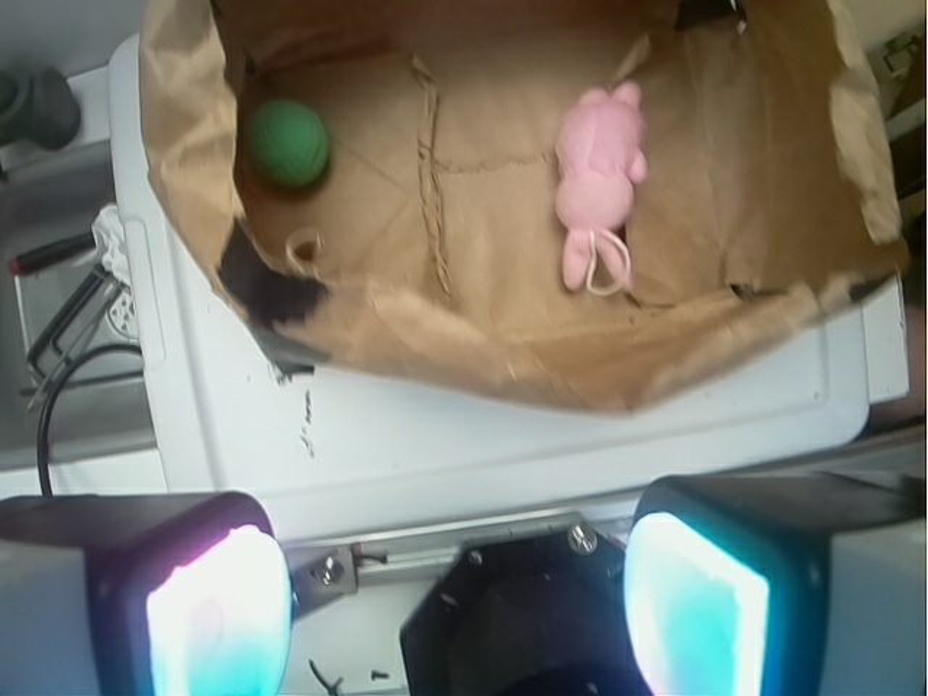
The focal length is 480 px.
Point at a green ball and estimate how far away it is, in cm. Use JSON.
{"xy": [289, 141], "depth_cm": 23.8}
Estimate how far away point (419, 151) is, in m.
0.266
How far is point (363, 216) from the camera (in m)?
0.264
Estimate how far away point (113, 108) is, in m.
0.266
